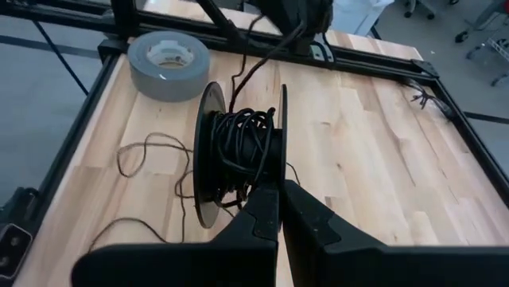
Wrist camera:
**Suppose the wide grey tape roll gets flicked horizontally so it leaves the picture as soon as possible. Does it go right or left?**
Left

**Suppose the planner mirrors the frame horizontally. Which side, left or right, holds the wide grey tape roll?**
Right

